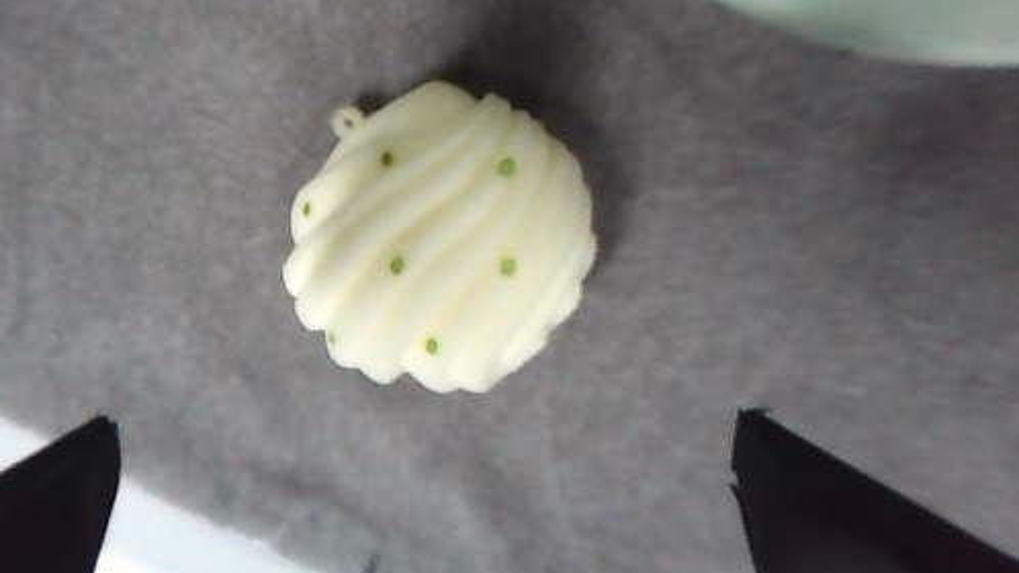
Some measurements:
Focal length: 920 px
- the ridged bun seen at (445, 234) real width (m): 0.053
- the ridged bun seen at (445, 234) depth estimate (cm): 15.5
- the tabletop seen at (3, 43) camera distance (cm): 18.5
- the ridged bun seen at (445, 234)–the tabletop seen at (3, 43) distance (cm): 10.0
